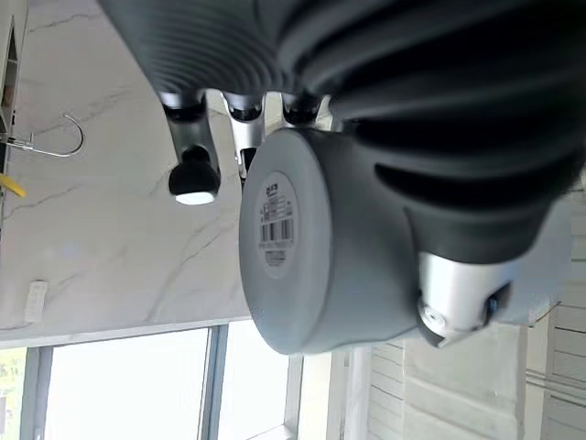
### Distance from camera to the spot at [248, 245] minus distance to the spot at [219, 28]: what is it?
1. 1.4 centimeters
2. 3.0 centimeters
3. 6.2 centimeters
3

### Is the spot at [293, 143] more than 5 centimeters from where the picture was taken?
1. Yes
2. No
1

### between the spot at [415, 311] and the spot at [244, 118] which is further from camera
1. the spot at [415, 311]
2. the spot at [244, 118]
2

### Work out how far the spot at [129, 36] is from the camera's viewpoint.
1. 7.5 centimeters
2. 3.7 centimeters
3. 1.8 centimeters
1

### I want to know how far the spot at [293, 143] is from the spot at [537, 260].
1. 2.9 centimeters
2. 5.0 centimeters
3. 1.7 centimeters
4. 8.5 centimeters
4

### Guess how far the spot at [537, 260] is from the lens.
1. 24.7 centimeters
2. 14.7 centimeters
3. 8.7 centimeters
4. 5.2 centimeters
3

### Give me the direct distance from the spot at [129, 36] to the spot at [248, 245].
1. 8.0 centimeters
2. 4.4 centimeters
1

